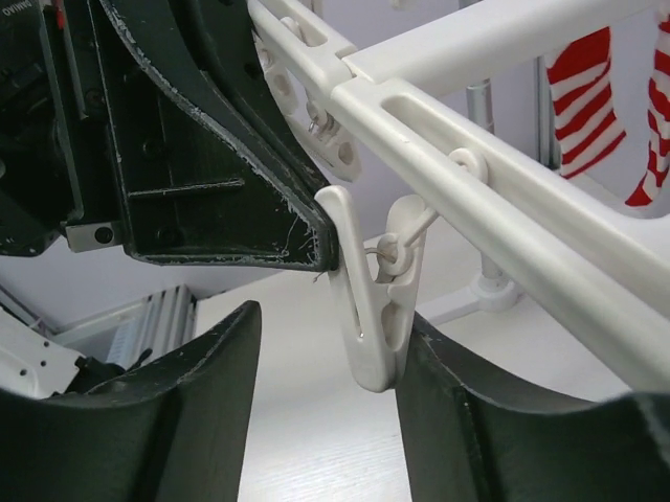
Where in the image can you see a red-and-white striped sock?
(583, 100)

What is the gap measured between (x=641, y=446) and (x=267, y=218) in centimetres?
9.6

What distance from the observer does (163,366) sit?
85mm

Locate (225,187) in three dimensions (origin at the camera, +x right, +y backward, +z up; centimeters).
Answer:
(-3.3, -12.3, 2.0)

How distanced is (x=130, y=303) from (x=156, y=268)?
10.2cm

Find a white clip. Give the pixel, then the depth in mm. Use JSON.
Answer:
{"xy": [361, 313], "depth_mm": 104}

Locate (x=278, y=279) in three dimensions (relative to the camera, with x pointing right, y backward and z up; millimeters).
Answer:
(-98, -724, -45)

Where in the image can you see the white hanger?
[501, 225]

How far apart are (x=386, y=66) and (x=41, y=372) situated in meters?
0.50

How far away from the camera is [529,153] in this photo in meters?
0.74

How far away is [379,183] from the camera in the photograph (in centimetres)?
72.6

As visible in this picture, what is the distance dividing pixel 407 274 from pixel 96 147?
120mm

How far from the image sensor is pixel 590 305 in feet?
0.23

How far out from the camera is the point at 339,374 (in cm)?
53.6

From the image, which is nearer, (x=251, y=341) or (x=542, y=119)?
(x=251, y=341)

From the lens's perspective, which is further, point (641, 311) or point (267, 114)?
point (267, 114)

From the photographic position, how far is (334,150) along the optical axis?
15.4 centimetres

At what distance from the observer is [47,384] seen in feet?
1.46

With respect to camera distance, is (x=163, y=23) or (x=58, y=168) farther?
(x=58, y=168)

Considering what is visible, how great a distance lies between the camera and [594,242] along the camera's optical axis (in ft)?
0.25
